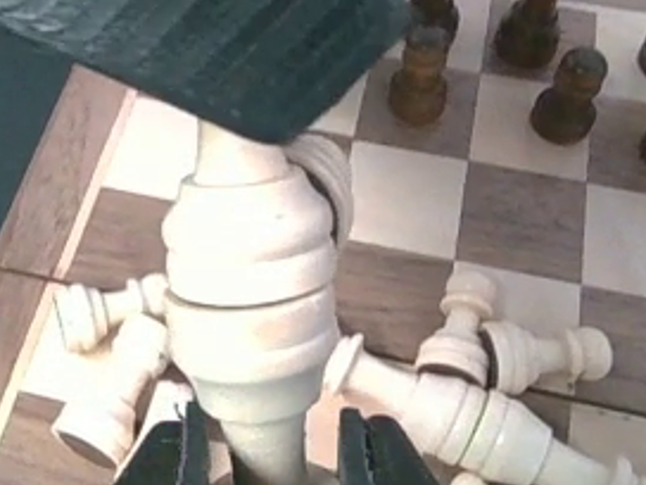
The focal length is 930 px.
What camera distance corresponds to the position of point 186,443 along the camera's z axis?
8.5 cm

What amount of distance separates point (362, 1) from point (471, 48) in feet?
0.677

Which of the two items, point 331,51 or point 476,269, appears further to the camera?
point 476,269

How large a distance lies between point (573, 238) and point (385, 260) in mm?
47

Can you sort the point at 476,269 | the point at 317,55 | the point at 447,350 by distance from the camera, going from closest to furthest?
the point at 317,55 < the point at 447,350 < the point at 476,269

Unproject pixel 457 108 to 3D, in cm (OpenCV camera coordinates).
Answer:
(3.6, -3.7, 25.6)

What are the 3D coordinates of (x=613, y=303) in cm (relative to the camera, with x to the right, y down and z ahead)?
(6.9, 1.4, 23.0)

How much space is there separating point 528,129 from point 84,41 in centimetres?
20.4

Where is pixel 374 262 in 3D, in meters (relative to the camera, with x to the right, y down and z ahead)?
(0.012, 0.005, 0.233)

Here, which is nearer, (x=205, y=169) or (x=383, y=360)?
(x=205, y=169)

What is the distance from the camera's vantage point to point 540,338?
21.7 cm

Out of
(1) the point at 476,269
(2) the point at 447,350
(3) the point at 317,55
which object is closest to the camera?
(3) the point at 317,55

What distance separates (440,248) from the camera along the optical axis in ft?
0.772

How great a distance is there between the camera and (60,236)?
9.15 inches

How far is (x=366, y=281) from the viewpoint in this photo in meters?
0.230

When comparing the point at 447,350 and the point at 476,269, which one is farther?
the point at 476,269

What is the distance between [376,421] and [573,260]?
6.12 inches

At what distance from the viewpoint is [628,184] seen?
24.6 centimetres

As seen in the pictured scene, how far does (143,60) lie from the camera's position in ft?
0.211

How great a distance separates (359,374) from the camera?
20.5 centimetres

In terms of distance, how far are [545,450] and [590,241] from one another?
2.48 inches

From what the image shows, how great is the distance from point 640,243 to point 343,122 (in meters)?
0.081

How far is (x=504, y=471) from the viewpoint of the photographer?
19.7 centimetres
